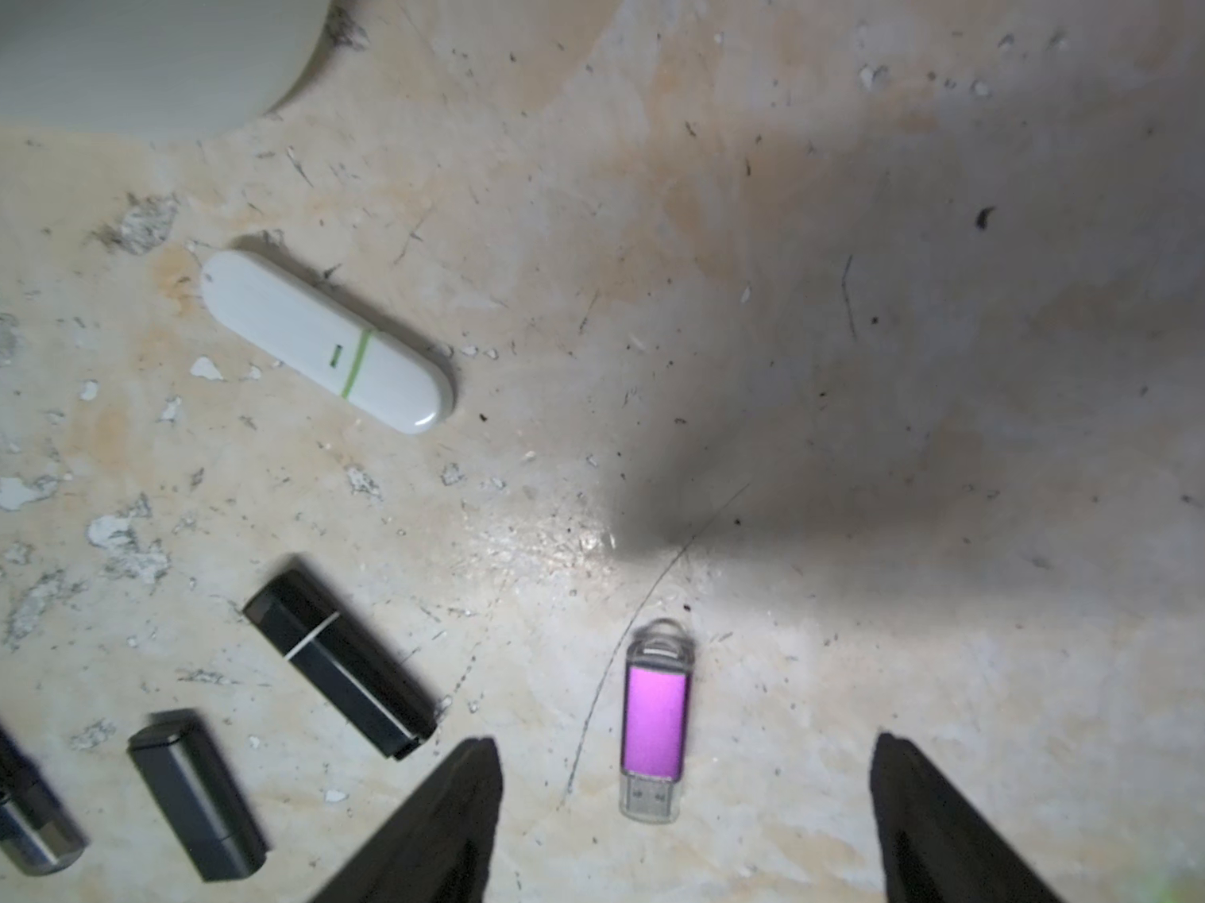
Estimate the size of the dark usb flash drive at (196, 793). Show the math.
True span ≈ 5.4 cm
Edge pixels: (156, 722), (244, 878)
Span in the image = √((244 - 156)² + (878 - 722)²) = 179 px
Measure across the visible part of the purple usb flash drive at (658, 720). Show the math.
True span ≈ 1.6 cm
Edge pixels: (623, 717), (686, 723)
Span in the image = √((686 - 623)² + (723 - 717)²) = 63 px
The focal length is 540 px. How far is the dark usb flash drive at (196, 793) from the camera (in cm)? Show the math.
Distance from the camera = focal length × true span / span in the image = 540 × 5.4 / 179 = 16.3 cm
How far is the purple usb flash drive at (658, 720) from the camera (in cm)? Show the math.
Distance from the camera = focal length × true span / span in the image = 540 × 1.6 / 63 = 13.7 cm
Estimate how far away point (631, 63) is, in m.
0.103
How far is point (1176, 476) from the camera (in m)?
0.114
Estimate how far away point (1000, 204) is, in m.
0.103
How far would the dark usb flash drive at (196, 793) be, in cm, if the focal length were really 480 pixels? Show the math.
Distance from the camera = focal length × true span / span in the image = 480 × 5.4 / 179 = 14.5 cm
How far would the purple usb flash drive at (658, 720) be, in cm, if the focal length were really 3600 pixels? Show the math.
Distance from the camera = focal length × true span / span in the image = 3600 × 1.6 / 63 = 91.4 cm
